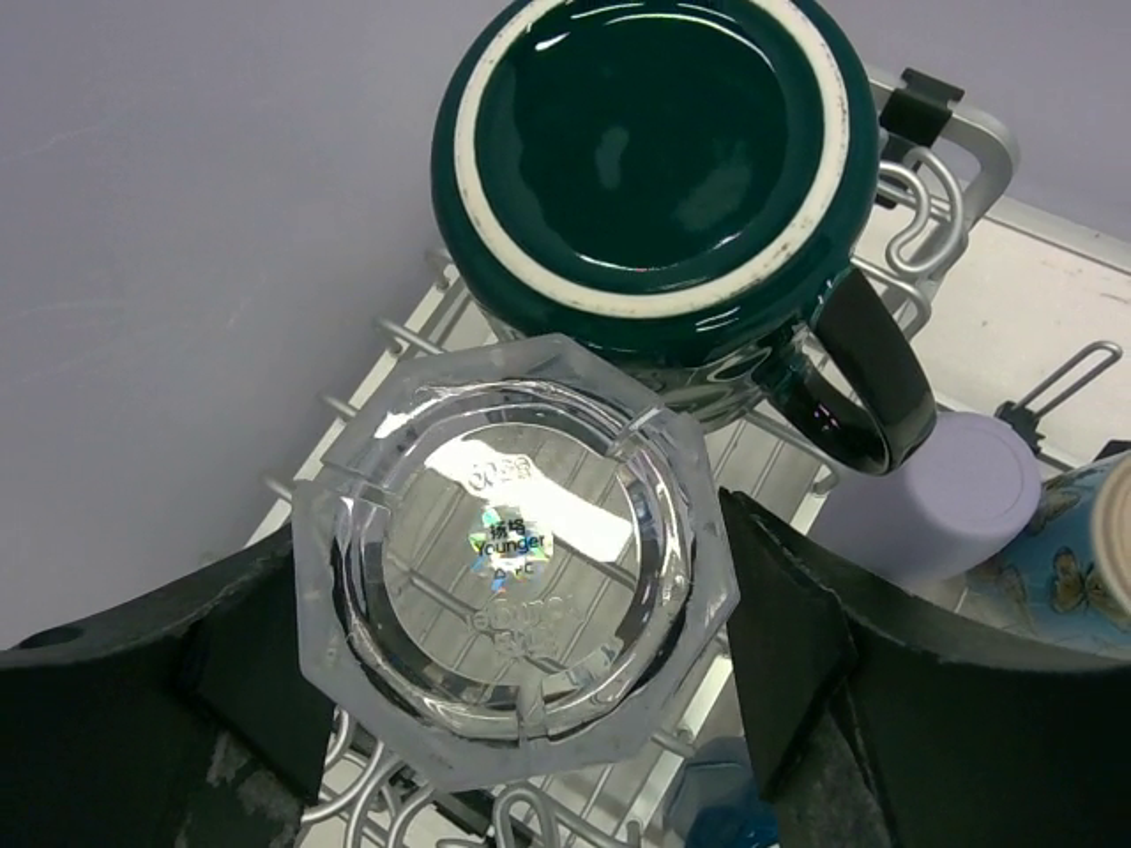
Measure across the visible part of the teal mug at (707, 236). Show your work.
Physical size ≈ 7.2 cm
Opposite edges: (444, 236), (856, 236)
Size in pixels = 856 - 444 = 412 px
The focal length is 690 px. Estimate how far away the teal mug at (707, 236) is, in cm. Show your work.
Depth = focal length * physical size / size in pixels = 690 * 7.2 / 412 = 12.1 cm
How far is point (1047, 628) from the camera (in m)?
0.300
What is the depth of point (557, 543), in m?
0.103
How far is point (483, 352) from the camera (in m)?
0.108
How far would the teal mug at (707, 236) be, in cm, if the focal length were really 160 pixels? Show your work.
Depth = focal length * physical size / size in pixels = 160 * 7.2 / 412 = 2.8 cm
